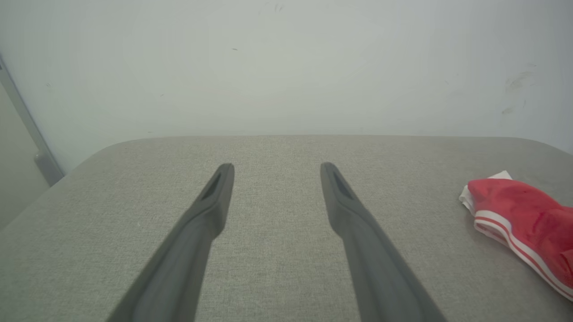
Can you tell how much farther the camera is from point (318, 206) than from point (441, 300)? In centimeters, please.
9.0
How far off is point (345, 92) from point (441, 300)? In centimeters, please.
51.7
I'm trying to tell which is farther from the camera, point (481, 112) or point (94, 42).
point (481, 112)
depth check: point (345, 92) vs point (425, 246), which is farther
point (345, 92)
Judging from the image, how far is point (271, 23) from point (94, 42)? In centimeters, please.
43.4
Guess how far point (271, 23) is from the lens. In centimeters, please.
51.4
